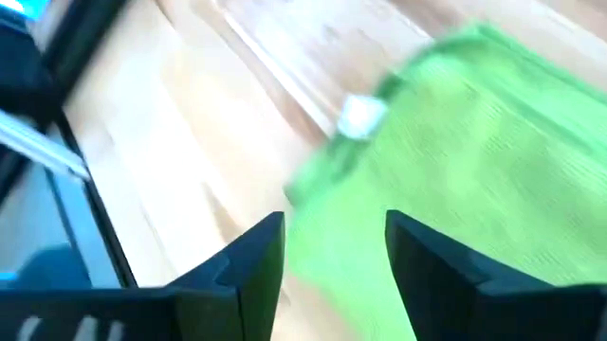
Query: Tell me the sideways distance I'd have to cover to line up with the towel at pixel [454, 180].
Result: right: 2.8 inches
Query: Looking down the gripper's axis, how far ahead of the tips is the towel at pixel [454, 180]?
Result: around 2.5 inches
